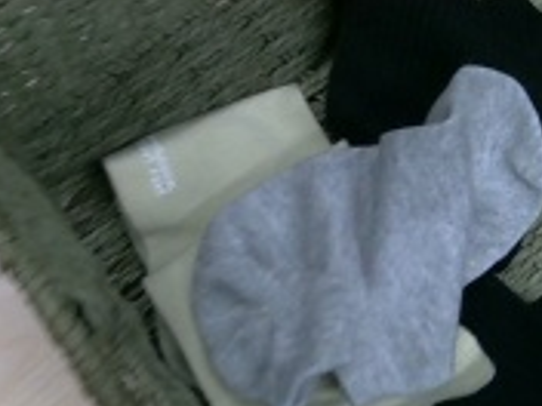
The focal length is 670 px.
Between the surface at (69, 1) and the surface at (389, 99), the one more in the foreground is the surface at (69, 1).
distance from the surface at (491, 87) to the surface at (10, 342) is roughly 188 millimeters
Measured point to point, the surface at (158, 50) and the surface at (481, 207) are 132 millimeters apart.
Seen from the camera, the surface at (10, 342) lies at a depth of 240 millimeters.
Seen from the camera, the surface at (491, 87) lies at a depth of 214 millimeters.
